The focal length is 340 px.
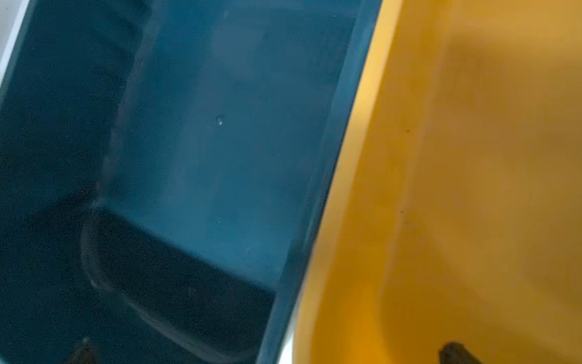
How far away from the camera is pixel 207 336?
0.566 feet

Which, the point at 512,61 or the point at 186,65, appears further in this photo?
the point at 186,65

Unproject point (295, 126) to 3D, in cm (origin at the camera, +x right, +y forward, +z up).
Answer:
(0.2, 17.0, 2.6)

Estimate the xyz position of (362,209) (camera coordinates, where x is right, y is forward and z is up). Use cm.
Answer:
(2.3, 11.3, -0.8)

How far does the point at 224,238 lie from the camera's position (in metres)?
0.177

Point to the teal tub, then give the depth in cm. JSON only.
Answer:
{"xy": [204, 101], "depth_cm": 18.9}

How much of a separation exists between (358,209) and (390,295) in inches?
2.26

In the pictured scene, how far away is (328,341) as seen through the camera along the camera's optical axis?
0.355ft

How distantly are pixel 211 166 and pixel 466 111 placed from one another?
0.123 metres

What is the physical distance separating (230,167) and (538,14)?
0.487 feet

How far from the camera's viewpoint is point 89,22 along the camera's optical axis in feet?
0.580

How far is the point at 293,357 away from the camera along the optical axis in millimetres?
97

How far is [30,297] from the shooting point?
163mm

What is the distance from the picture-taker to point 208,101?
18.9cm

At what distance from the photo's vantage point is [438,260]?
144 mm

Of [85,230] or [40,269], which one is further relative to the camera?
[85,230]

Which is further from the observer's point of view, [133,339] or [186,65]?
[186,65]
